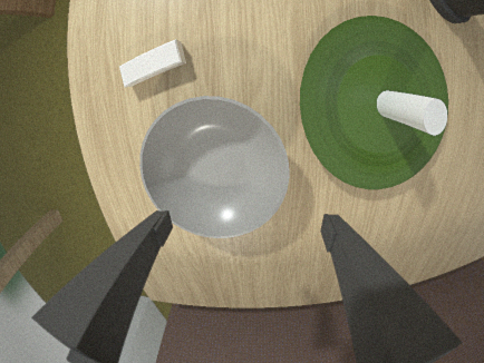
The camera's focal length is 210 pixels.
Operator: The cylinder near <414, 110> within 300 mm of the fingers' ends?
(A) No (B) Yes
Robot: (B) Yes
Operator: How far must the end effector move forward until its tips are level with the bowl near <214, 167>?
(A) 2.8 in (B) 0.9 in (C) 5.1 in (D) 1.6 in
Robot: (C) 5.1 in
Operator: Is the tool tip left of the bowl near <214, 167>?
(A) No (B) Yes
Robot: (A) No
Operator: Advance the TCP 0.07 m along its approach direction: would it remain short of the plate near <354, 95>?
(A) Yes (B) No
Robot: (A) Yes
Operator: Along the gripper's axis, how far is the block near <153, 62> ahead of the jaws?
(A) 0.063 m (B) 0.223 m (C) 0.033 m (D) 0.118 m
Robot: (D) 0.118 m
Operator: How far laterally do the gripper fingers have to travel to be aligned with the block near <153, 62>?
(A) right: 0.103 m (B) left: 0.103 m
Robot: (B) left: 0.103 m
